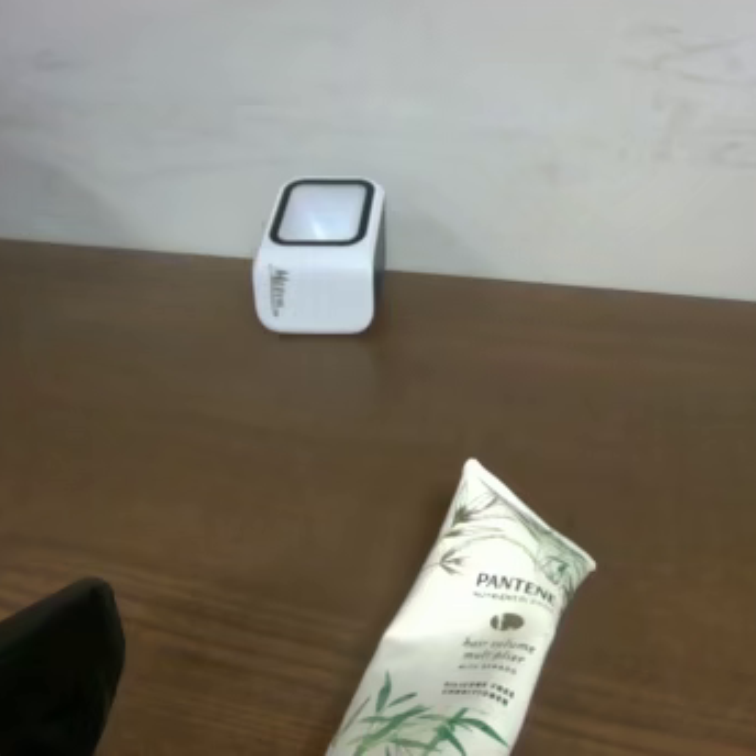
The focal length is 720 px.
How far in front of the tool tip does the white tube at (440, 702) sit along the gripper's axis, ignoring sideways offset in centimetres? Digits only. 9.3
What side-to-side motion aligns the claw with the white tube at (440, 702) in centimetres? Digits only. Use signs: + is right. -0.9
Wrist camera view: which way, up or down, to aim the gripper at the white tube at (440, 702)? down
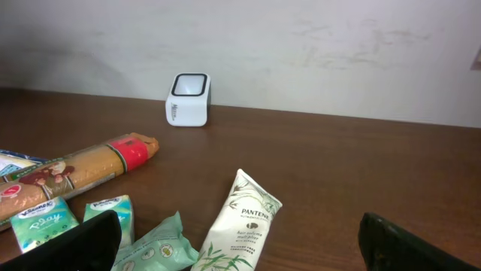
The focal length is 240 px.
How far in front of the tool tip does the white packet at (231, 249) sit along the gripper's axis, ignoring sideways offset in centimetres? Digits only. 9.6
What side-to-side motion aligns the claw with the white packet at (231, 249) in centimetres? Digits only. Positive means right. -0.8
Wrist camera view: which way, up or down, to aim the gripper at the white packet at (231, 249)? down
